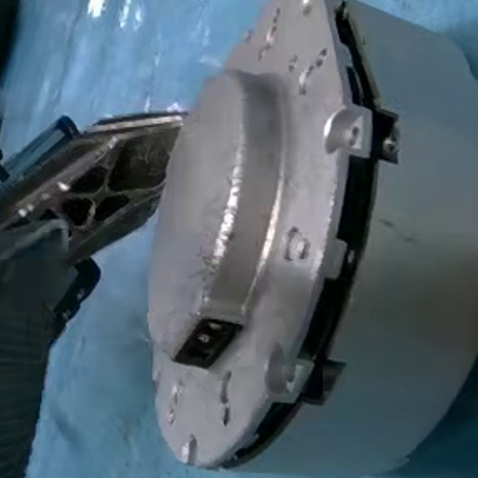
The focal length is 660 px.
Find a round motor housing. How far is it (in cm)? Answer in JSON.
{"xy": [333, 213], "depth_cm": 8.6}
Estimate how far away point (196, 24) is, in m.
0.266
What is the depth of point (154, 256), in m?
0.138
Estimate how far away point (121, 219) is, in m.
0.185
